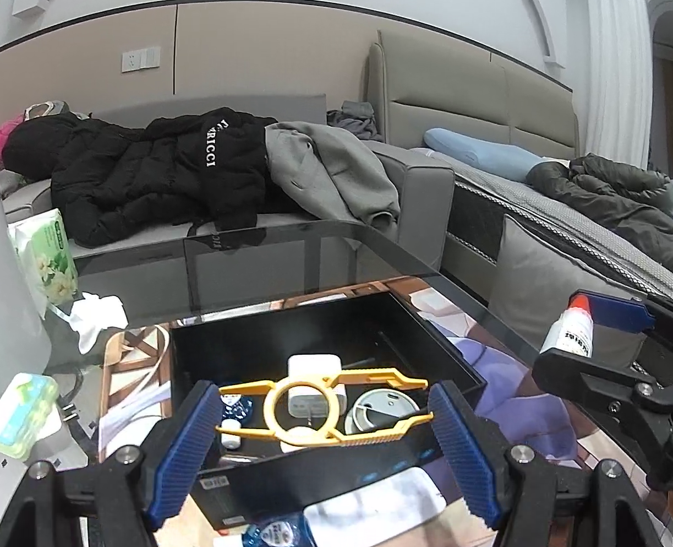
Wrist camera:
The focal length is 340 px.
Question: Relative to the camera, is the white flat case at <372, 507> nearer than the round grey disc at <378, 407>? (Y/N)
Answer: Y

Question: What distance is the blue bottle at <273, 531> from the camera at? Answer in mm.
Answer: 142 millimetres

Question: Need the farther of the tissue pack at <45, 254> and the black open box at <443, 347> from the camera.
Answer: the tissue pack

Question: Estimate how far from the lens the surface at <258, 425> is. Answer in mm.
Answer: 226 millimetres

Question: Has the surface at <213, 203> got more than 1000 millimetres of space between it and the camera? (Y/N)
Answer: N

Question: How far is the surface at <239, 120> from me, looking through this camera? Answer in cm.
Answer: 83.1 centimetres

